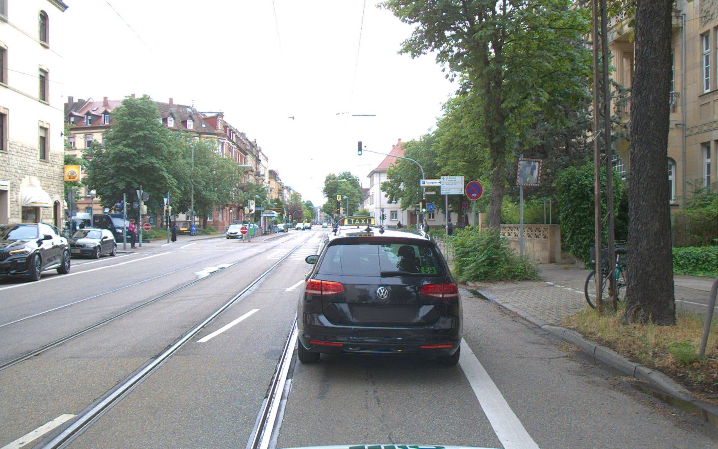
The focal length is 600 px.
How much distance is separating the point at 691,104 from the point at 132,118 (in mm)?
49686

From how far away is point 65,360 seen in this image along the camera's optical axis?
271 inches

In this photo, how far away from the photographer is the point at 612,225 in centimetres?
944

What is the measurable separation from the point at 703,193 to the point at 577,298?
12334mm

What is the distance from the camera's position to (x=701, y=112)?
23.3 metres

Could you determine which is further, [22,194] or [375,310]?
[22,194]

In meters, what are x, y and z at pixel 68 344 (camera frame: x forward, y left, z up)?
(7.89, 3.88, -1.54)

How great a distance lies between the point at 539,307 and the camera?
38.1 feet

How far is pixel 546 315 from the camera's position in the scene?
34.8 ft

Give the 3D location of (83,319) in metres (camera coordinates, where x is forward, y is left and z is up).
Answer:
(9.92, 4.62, -1.54)

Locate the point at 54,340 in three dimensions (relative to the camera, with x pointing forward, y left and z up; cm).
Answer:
(811, 418, -153)

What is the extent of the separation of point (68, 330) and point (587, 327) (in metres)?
7.56

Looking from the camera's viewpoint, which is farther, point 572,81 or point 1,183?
point 1,183

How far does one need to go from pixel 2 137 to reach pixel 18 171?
2.00 m

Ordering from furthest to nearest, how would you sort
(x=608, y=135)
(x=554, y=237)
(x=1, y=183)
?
(x=1, y=183)
(x=554, y=237)
(x=608, y=135)

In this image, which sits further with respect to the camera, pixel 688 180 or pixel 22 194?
pixel 22 194

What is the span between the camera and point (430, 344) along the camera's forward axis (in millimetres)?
5656

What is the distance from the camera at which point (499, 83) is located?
17.9 metres

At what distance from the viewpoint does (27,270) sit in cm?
1716

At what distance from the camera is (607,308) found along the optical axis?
8.72 m

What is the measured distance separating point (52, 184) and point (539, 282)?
33.8 meters

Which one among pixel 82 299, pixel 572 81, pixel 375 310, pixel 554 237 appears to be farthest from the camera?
pixel 554 237

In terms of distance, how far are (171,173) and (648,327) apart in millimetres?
60961
